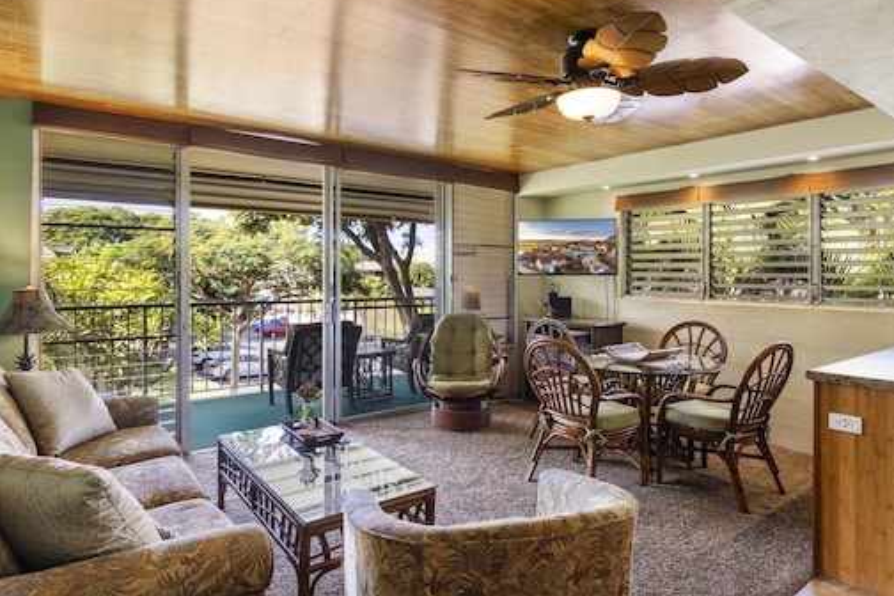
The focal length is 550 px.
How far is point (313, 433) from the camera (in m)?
2.980
